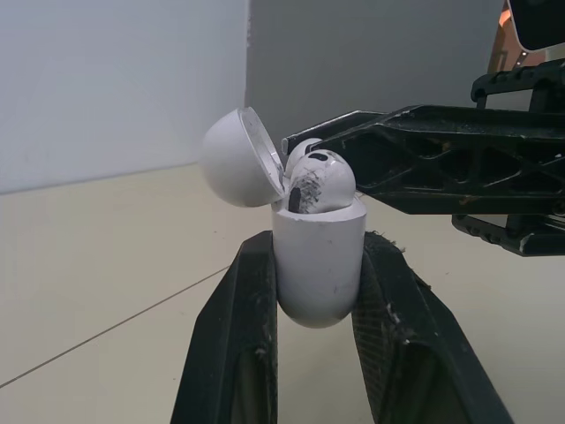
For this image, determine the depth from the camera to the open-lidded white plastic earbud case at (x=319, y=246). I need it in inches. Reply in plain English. Measured from the camera, the open-lidded white plastic earbud case at (x=319, y=246) is 2.7 in away.
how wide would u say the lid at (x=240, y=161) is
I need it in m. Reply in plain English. Edge to edge, the lid at (x=240, y=161) spans 0.017 m.
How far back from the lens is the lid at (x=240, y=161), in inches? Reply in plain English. Along the camera's viewing axis, the lid at (x=240, y=161) is 2.7 in out.
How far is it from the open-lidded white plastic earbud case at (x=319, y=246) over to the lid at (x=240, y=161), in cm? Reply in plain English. Measured in 3D, the distance from the open-lidded white plastic earbud case at (x=319, y=246) to the lid at (x=240, y=161) is 2.3 cm.
